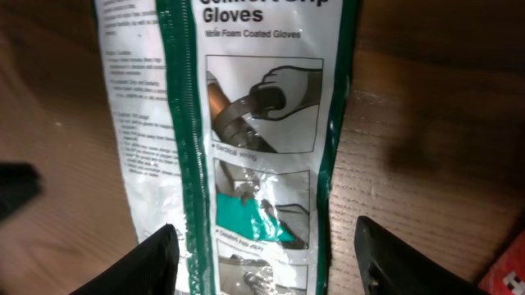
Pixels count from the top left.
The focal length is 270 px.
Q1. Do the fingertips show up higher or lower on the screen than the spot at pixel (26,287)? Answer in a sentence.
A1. The fingertips are higher in the picture.

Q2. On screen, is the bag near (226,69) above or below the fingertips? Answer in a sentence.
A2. In the image, the bag near (226,69) is above the fingertips.

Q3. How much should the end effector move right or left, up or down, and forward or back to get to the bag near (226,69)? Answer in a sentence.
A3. From the current fingertip position, the bag is reached by moving 1.4 cm left, 5.4 cm up and 4.3 cm forward.

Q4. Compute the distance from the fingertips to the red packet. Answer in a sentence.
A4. The gap between the jaw tips and the red packet is about 9.8 cm.

